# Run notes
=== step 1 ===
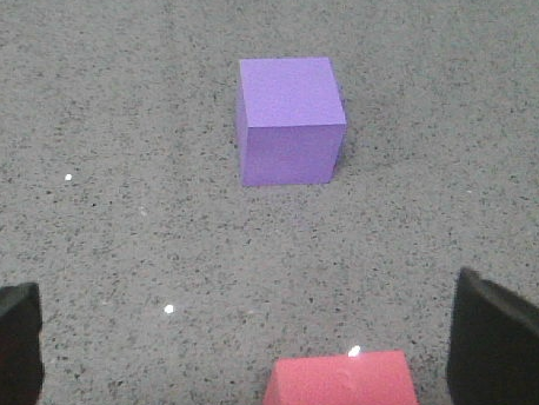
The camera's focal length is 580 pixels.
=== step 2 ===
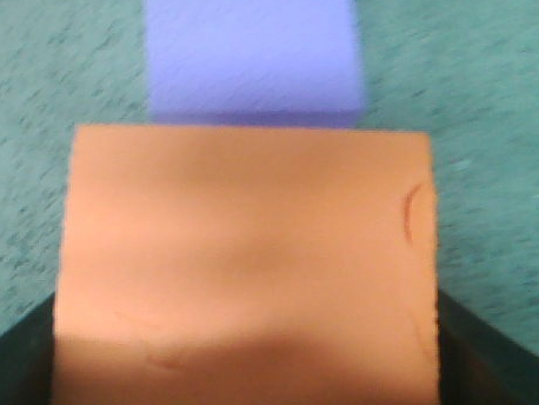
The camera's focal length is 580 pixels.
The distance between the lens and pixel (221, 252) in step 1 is 0.359 m.
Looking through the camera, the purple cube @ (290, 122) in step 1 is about 0.346 m away.
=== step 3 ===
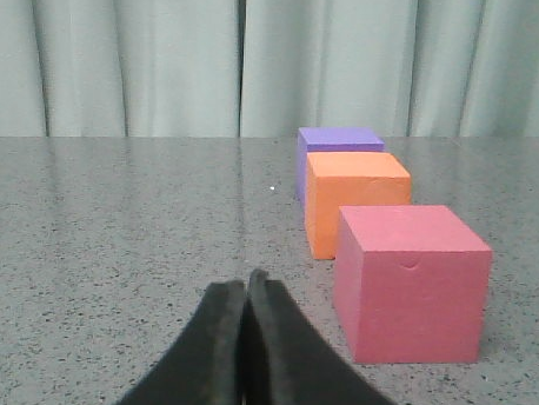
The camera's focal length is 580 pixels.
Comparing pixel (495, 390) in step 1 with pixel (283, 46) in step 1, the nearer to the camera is pixel (495, 390) in step 1.
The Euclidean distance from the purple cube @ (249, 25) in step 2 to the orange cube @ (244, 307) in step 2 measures 0.103 m.
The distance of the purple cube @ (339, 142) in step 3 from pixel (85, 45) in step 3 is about 0.375 m.
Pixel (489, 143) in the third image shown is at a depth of 0.698 m.
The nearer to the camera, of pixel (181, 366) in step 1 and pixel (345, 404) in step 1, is pixel (345, 404) in step 1.
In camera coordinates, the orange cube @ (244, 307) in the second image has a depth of 0.088 m.
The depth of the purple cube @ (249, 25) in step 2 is 0.166 m.
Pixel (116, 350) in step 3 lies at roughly 0.292 m from the camera.
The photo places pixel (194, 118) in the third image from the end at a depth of 0.424 m.
